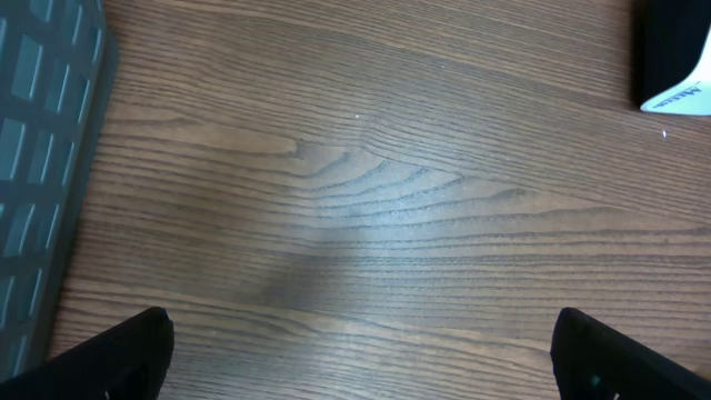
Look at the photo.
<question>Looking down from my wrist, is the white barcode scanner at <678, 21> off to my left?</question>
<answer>No</answer>
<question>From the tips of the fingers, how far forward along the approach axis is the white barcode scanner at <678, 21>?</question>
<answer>Approx. 23.5 centimeters</answer>
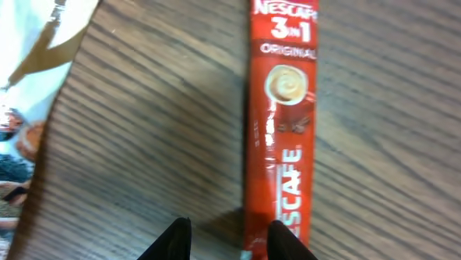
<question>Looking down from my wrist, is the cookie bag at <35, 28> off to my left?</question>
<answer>Yes</answer>
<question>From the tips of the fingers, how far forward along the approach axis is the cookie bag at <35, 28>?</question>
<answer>Approx. 3.2 centimeters</answer>
